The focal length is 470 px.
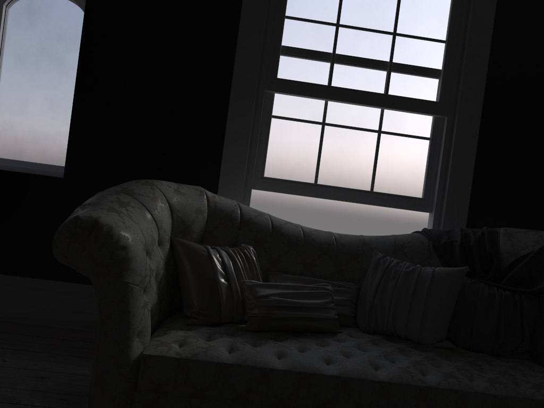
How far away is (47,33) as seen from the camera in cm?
374

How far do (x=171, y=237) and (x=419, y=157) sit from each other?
204 cm

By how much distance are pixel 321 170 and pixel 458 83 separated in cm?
121

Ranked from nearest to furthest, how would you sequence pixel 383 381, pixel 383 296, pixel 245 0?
pixel 383 381
pixel 383 296
pixel 245 0

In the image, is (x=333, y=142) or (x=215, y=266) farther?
(x=333, y=142)

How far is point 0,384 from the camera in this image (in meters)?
2.37

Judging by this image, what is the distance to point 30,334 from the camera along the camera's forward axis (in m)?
3.18

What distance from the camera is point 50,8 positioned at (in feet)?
12.3

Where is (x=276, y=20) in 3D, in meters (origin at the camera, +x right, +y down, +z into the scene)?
(0.03, -1.39, 3.40)

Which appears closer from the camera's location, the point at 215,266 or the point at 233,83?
the point at 215,266

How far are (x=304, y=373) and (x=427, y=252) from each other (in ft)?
4.47

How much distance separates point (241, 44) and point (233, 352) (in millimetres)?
2246

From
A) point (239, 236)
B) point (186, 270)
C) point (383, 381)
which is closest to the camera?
point (383, 381)

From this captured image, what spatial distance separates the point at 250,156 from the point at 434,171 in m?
1.38

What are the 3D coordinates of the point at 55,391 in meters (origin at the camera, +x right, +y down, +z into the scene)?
(-1.09, 0.90, 2.38)

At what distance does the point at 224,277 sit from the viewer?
95.3 inches

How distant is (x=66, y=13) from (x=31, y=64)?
1.62ft

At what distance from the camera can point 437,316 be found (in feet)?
8.11

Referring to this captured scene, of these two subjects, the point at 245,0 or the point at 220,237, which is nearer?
the point at 220,237

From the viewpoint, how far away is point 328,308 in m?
2.45

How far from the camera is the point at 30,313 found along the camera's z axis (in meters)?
3.40

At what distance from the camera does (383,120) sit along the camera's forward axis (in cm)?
354

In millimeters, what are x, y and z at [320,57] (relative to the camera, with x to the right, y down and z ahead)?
(356, -1144, 3446)
